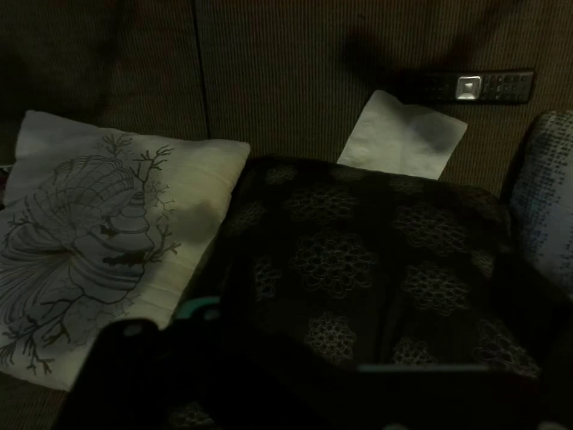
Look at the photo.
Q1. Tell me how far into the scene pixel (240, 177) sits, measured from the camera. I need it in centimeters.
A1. 74.4 cm.

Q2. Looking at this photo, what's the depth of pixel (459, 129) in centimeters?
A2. 69.8 cm.

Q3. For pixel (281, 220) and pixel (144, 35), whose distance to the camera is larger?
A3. Pixel (144, 35).

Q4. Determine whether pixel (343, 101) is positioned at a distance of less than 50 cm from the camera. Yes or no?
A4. No.

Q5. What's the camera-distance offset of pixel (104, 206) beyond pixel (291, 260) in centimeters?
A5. 13.4 cm.

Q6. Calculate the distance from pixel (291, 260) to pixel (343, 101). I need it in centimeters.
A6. 30.4 cm.

